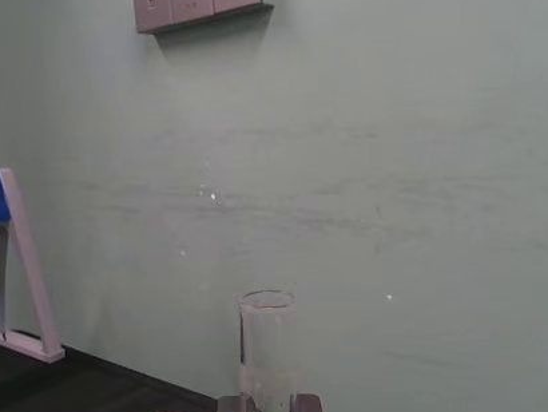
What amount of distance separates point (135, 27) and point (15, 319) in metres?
0.892

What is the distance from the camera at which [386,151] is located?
74.9 centimetres

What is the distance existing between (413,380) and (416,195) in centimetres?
27.4

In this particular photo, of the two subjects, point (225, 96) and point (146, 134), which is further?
point (146, 134)

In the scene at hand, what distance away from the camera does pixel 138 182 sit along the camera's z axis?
1.037 m

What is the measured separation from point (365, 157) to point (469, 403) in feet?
1.225

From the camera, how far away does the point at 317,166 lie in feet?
2.662

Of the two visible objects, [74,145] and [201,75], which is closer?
[201,75]

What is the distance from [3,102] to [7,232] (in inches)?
25.32

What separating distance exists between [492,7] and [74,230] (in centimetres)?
94.5

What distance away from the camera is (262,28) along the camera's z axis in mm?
828

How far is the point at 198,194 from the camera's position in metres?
0.955

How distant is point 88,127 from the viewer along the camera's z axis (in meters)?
1.094

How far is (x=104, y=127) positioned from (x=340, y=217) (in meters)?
0.548

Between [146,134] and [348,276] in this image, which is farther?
[146,134]

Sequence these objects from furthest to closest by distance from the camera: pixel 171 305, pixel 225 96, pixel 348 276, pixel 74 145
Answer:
pixel 74 145 → pixel 171 305 → pixel 225 96 → pixel 348 276

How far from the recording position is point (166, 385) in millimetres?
646

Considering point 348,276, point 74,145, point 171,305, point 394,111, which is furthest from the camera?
point 74,145

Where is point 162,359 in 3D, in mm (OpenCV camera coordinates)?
(-237, 325, 1092)

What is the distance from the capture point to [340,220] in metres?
0.805

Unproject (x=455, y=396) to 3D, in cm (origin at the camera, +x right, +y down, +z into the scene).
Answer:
(25.4, 26.9, 74.7)

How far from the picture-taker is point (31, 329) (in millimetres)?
1319

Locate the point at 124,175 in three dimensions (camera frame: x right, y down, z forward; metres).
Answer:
(-0.304, -0.061, 1.057)
